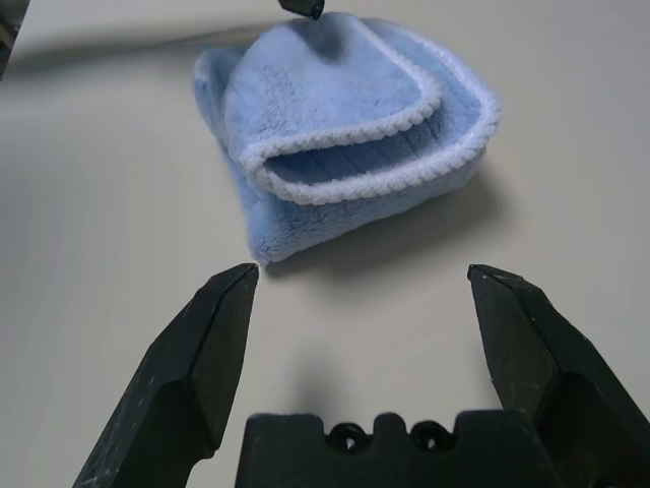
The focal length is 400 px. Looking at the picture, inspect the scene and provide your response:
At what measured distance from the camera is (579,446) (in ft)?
0.239

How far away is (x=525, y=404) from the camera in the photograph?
0.084 metres

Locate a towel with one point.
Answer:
(346,143)

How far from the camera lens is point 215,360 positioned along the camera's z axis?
0.087 m

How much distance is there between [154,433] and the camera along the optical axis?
0.070 metres

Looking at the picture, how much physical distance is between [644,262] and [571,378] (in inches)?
5.23

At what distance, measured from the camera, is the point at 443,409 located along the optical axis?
13.5 cm

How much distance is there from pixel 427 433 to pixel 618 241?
16.5cm

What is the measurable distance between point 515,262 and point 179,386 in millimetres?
147

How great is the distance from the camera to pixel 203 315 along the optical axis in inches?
3.49

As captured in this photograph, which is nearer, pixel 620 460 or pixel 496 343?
pixel 620 460

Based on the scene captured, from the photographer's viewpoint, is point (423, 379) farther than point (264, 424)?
Yes

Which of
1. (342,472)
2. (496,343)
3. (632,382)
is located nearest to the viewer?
(342,472)

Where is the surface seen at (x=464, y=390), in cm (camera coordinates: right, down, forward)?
(5.1, 5.0, 13.9)

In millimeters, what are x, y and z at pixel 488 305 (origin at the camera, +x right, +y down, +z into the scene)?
(43, 15, 102)

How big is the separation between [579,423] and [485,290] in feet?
0.123

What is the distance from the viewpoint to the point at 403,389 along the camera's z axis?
0.140m

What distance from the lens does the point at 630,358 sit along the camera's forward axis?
14.4 centimetres
